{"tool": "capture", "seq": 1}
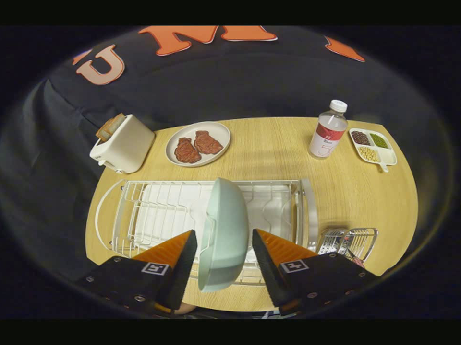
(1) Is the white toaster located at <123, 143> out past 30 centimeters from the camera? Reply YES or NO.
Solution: YES
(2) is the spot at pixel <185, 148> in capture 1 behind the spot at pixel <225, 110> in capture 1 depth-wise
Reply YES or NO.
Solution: NO
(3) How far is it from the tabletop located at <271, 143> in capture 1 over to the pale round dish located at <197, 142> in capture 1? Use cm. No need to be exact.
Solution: 20 centimeters
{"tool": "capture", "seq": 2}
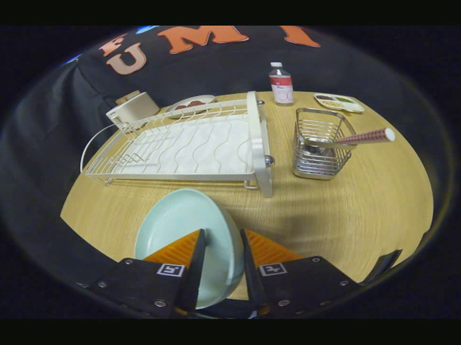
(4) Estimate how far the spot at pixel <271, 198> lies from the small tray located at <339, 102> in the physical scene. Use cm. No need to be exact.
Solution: 41 centimeters
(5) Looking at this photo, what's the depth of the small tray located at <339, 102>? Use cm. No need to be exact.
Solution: 34 centimeters
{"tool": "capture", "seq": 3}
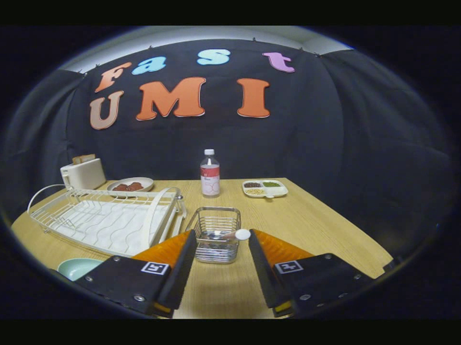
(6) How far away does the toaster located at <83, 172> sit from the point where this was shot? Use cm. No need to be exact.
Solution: 41 centimeters
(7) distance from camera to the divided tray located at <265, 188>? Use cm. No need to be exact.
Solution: 54 centimeters
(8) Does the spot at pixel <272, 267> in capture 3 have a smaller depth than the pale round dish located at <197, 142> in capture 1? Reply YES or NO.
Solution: YES
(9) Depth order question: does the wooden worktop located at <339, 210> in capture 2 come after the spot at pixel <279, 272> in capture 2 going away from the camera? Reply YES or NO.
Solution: YES
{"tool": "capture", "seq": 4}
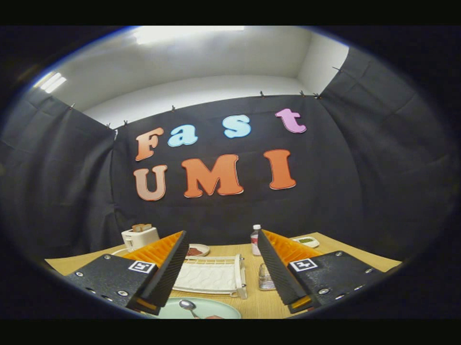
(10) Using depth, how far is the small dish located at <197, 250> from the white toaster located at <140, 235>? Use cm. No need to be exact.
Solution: 30 centimeters
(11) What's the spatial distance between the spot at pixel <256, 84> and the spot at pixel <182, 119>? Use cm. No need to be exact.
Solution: 102 centimeters
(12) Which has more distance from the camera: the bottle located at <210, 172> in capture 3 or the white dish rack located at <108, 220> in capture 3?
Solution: the bottle
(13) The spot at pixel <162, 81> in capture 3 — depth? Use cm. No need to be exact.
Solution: 65 centimeters
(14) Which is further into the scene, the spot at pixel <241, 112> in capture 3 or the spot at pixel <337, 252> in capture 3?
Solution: the spot at pixel <241, 112> in capture 3
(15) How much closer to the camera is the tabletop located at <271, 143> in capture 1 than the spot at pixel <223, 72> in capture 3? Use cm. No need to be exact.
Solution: 30 centimeters
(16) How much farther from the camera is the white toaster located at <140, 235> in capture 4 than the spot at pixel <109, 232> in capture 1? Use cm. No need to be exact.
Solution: 22 centimeters
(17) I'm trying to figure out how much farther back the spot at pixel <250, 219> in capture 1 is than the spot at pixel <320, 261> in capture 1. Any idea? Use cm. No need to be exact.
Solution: 22 centimeters
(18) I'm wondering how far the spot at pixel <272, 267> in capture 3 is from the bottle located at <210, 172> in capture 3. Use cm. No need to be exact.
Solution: 40 centimeters
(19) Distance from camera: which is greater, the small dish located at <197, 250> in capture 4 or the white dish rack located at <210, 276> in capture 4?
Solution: the small dish
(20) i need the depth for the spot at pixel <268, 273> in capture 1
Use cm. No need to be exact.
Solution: 8 centimeters
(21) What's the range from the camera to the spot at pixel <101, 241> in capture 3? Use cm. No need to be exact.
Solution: 21 centimeters
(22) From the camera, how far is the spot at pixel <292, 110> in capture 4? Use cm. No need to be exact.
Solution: 103 centimeters
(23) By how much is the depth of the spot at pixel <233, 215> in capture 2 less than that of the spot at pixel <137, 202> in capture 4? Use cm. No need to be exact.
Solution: 76 centimeters
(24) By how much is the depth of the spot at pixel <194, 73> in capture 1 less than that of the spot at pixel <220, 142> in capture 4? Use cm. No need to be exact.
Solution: 65 centimeters
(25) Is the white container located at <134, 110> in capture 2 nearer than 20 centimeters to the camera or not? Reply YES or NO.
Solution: NO
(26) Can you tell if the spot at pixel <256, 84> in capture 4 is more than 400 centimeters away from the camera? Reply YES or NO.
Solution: NO
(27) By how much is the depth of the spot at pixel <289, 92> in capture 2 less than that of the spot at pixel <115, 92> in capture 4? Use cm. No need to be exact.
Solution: 102 centimeters
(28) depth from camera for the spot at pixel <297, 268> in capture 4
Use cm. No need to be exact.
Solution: 6 centimeters
